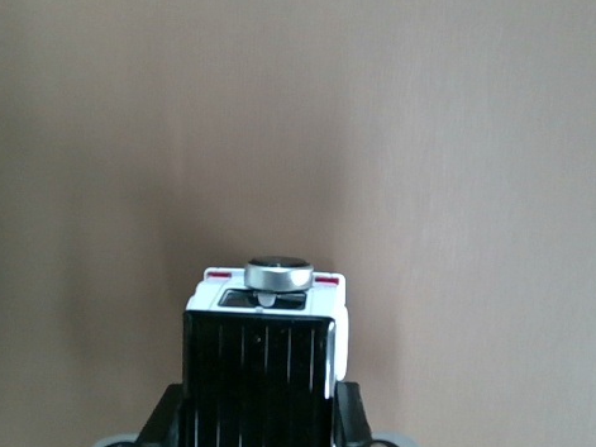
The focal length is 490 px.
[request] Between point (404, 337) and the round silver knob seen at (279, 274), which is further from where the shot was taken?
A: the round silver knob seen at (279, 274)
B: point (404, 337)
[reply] B
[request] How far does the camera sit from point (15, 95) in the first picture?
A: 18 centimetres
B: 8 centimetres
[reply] A
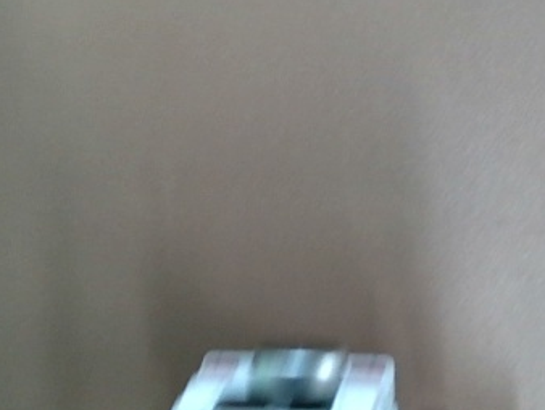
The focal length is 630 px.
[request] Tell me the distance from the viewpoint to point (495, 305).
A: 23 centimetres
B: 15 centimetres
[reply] B
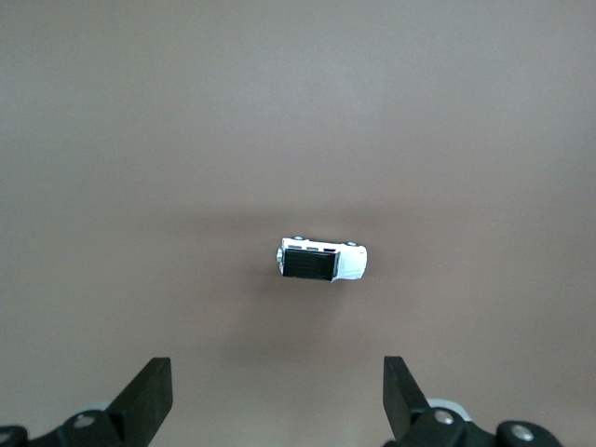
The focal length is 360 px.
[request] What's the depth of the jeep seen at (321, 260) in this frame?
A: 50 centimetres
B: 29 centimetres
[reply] A
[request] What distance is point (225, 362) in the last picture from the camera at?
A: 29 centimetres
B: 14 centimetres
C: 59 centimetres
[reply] C
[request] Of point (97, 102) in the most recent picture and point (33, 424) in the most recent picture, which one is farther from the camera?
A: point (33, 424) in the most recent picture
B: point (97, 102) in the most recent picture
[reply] A
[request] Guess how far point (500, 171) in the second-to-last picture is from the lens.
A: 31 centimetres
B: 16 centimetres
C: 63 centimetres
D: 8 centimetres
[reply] B
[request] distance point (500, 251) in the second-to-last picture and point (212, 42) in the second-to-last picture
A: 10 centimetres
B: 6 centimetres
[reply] A
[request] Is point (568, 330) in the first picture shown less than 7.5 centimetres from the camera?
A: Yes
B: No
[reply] B
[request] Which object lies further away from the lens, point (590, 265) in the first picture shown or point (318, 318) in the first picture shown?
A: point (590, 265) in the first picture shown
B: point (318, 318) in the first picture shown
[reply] A
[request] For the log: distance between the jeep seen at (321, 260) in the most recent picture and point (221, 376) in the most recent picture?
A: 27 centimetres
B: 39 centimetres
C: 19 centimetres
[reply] A
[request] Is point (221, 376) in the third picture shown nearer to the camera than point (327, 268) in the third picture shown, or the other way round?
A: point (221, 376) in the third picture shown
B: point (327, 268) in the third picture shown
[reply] B
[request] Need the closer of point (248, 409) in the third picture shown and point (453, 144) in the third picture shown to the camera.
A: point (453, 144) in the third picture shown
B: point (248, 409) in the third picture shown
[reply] A
